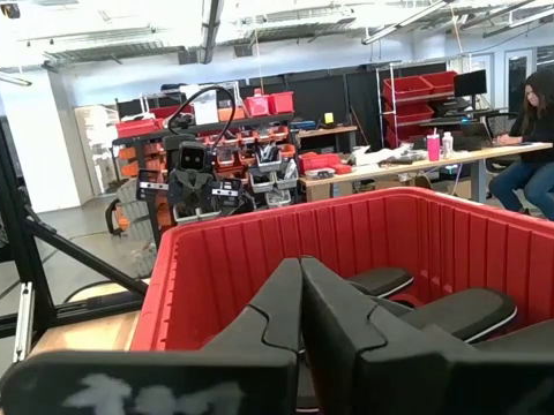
how far is the point at <522, 69> from the point at <247, 244> in real life
Answer:
About 618.5 cm.
Compute the depth of the point at <347, 364> in camera coordinates.
Answer:
About 6.4 cm.
Estimate depth: the point at <245, 58>.
Answer:
About 519.9 cm.
Say the depth of the point at <247, 244>.
Answer:
About 61.4 cm.
what is distance between the point at <277, 117> and the point at <347, 364>
Answer:
About 225.6 cm.
